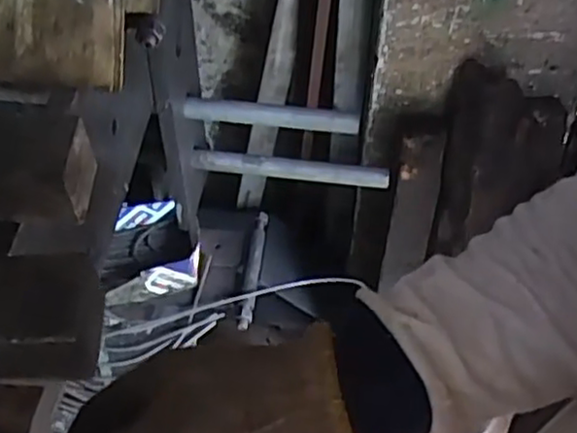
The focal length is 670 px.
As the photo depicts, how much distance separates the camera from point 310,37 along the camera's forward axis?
1.099 metres

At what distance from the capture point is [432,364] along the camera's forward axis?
320 millimetres

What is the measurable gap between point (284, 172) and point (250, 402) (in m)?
0.578

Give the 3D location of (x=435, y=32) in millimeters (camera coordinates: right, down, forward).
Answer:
(198, -249, 890)

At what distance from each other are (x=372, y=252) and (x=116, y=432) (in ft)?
3.410

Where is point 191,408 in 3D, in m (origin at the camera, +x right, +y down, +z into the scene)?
(-0.043, 0.084, 0.303)

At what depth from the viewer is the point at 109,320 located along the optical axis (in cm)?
99.5

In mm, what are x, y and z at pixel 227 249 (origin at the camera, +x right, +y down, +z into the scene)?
(-97, 51, 1082)

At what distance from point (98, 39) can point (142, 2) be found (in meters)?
0.041

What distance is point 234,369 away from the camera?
0.321 m

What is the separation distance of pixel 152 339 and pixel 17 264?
26.49 inches

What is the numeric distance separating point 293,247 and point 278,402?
1014 millimetres

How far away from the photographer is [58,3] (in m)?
0.468

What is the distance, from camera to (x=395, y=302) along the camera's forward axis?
1.104ft

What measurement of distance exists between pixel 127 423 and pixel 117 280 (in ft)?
2.320

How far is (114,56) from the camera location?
1.565ft

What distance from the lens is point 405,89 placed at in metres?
0.979

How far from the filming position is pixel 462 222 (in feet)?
3.250
